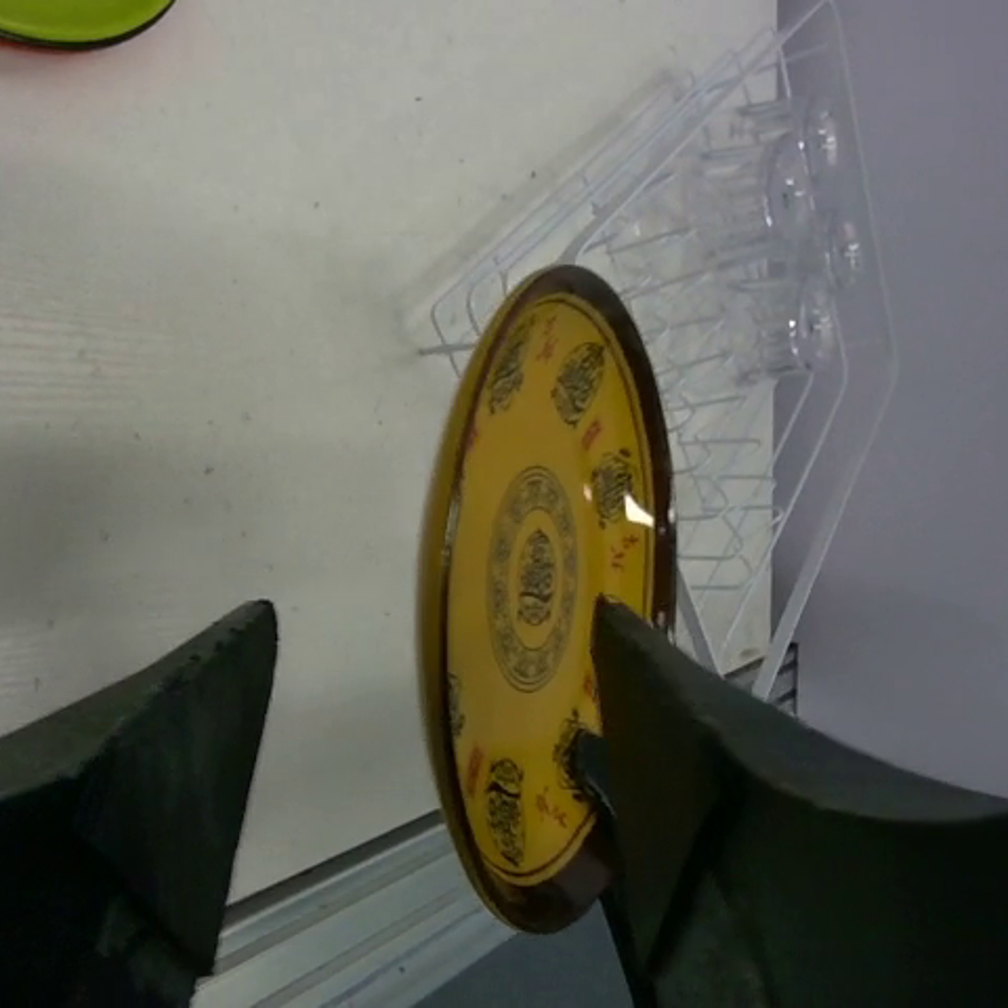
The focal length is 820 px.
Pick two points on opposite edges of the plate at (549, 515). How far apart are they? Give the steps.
Real span ≈ 15.0 cm
Edges: (548, 269), (548, 931)
Span in the image = 931 − 269 = 662 px
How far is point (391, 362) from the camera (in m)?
0.413
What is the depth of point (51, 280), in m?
0.289
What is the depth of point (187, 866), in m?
0.094
